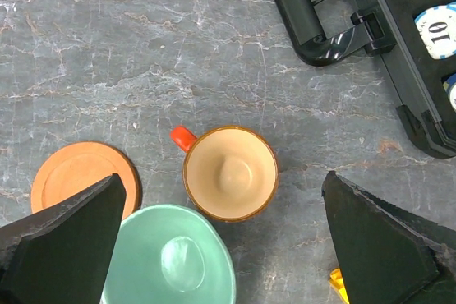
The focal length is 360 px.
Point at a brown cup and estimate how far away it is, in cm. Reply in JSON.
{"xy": [229, 166], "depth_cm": 24.4}
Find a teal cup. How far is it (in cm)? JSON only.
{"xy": [168, 292], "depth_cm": 27.1}
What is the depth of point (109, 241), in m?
0.130
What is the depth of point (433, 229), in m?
0.088
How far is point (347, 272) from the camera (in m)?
0.121
